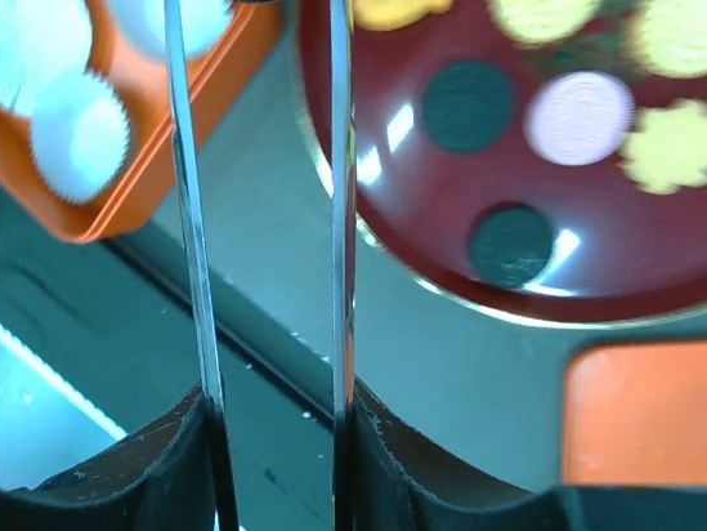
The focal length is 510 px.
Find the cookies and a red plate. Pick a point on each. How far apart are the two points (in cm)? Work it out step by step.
Cookies: pixel (578, 116), depth ≈ 25.5 cm
Red plate: pixel (424, 258), depth ≈ 29.8 cm
Gap across the image ≈ 9.7 cm
Depth gap = 29.8 - 25.5 = 4.3 cm
Straight-line distance = √(gap across the image² + depth gap²) = √(9.7² + 4.3²) = 10.6 cm
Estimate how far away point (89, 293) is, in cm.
37.1
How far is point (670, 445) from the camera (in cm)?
29.8
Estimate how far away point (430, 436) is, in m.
0.34
